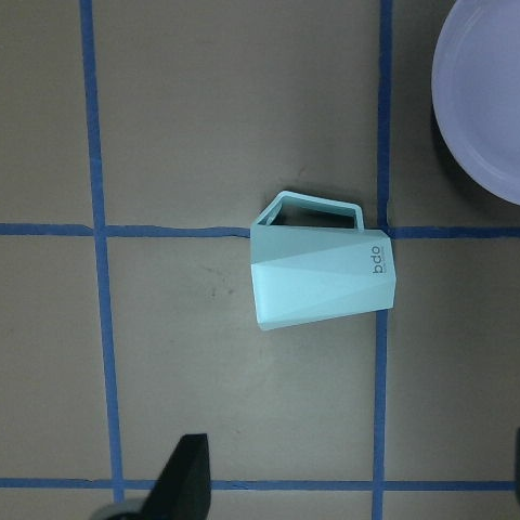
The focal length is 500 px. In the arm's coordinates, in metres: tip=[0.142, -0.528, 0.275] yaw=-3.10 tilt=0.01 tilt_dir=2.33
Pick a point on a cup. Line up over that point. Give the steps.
Cup: at (317, 286)
Spot straight below the gripper: (337, 304)
Gap right in the image ≈ -0.013 m
Gap up in the image ≈ 0.015 m
Image right, in the arm's axes = (cos(yaw), sin(yaw)) = (cos(-3.10), sin(-3.10)) = (-0.999, -0.042)
Image up, in the arm's axes = (-sin(yaw), cos(yaw)) = (0.042, -0.999)
Move = gap right × image right + gap up × image up = -0.013 × (-0.999, -0.042) + 0.015 × (0.042, -0.999) = (0.014, -0.014) m
New position = tip + move = (0.142, -0.528) + (0.014, -0.014) = (0.156, -0.542) m
Length of the move = √(0.014² + (-0.014)²) = 0.01980 m
Lined up before the move (within 0.02 m)? 0.01980 < 0.02, so yes
